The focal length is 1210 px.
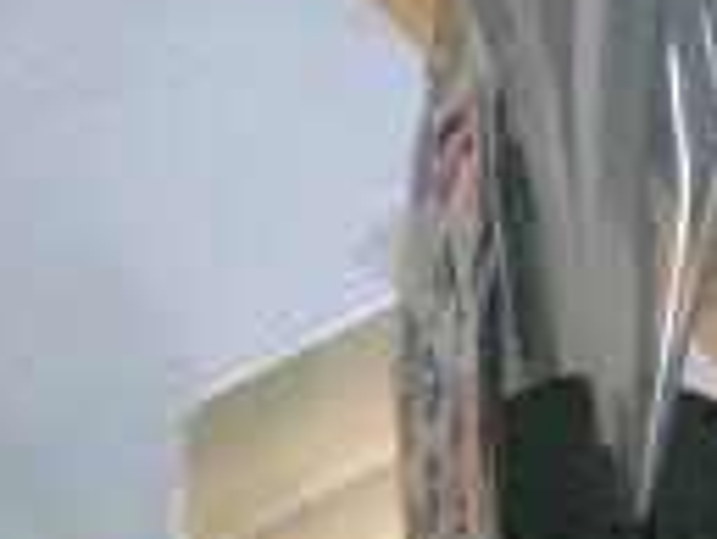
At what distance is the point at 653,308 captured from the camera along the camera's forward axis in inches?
3.73

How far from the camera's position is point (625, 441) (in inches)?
3.72

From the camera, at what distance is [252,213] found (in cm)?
57.3

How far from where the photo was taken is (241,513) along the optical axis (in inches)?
18.05

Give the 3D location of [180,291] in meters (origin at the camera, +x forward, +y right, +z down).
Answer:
(0.544, -0.076, 0.011)

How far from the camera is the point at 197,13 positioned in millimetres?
657

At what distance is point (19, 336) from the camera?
52.5 cm

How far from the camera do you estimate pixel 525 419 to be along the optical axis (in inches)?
3.95

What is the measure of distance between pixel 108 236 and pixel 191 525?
0.18 m

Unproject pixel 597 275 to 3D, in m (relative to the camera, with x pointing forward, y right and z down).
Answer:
(0.100, 0.020, 0.001)

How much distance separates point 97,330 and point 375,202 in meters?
0.14

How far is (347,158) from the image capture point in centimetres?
59.8

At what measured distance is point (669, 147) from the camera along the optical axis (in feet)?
0.31

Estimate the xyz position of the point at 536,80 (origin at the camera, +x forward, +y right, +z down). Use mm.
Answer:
(111, 16, -17)
